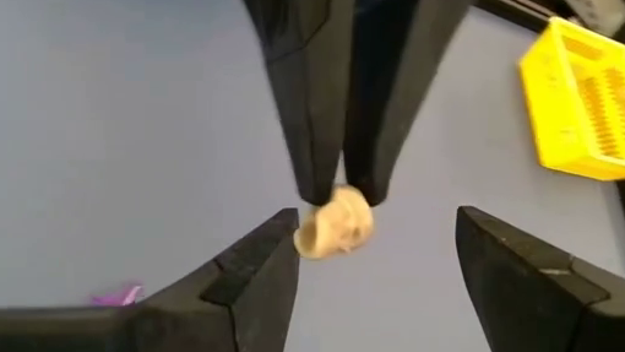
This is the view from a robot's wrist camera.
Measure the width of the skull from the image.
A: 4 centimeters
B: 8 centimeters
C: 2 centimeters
C
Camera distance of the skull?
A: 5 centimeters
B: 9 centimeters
B
